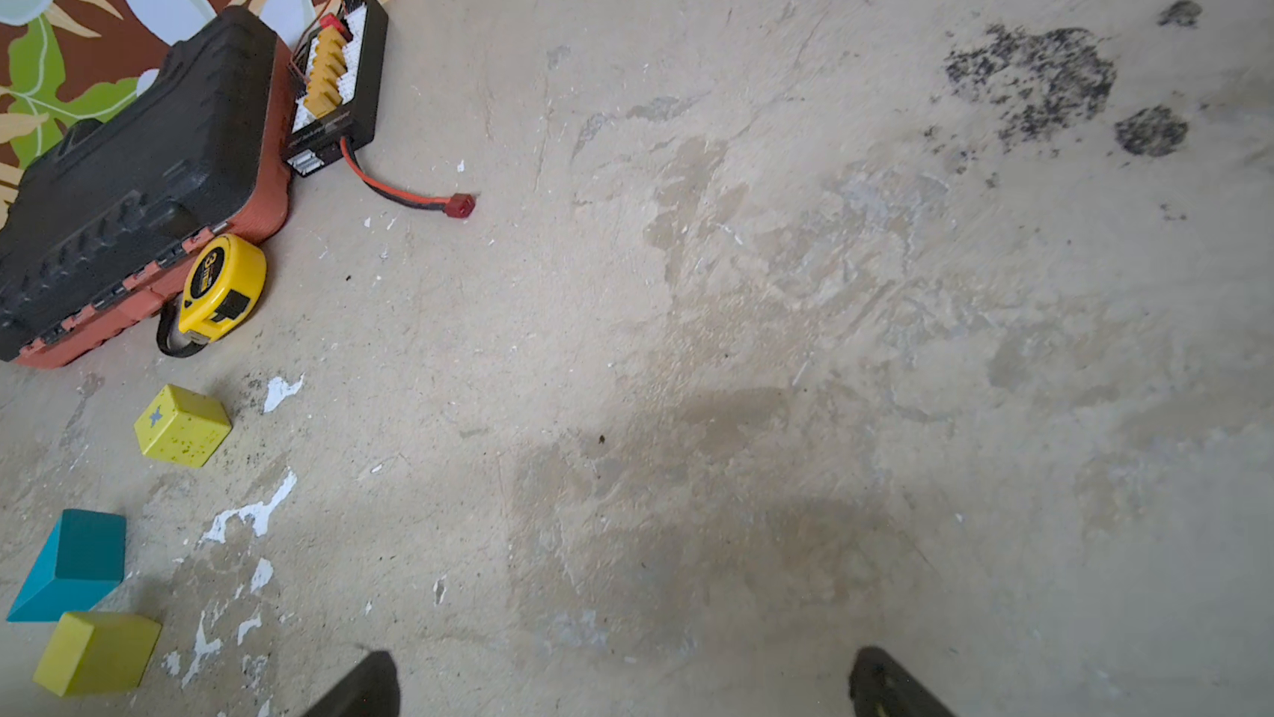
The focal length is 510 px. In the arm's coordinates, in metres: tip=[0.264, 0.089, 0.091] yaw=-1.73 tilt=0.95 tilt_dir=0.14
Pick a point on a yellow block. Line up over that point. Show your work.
Yellow block: pixel (100, 646)
Where the gripper would land: (715, 663)
Gap right in the image ≈ -0.292 m
Gap up in the image ≈ 0.006 m
Image right, in the arm's axes = (cos(yaw), sin(yaw)) = (cos(-1.73), sin(-1.73)) = (-0.159, -0.987)
Image up, in the arm's axes = (-sin(yaw), cos(yaw)) = (0.987, -0.159)
Move = gap right × image right + gap up × image up = -0.292 × (-0.159, -0.987) + 0.006 × (0.987, -0.159) = (0.052, 0.287) m
Goal = tip + move = (0.264, 0.089) + (0.052, 0.287) = (0.316, 0.376) m
Length of the move = √(0.052² + 0.287²) = 0.292 m
Lined up to begin with (within 0.02 m)? 0.292 ≥ 0.02, so no
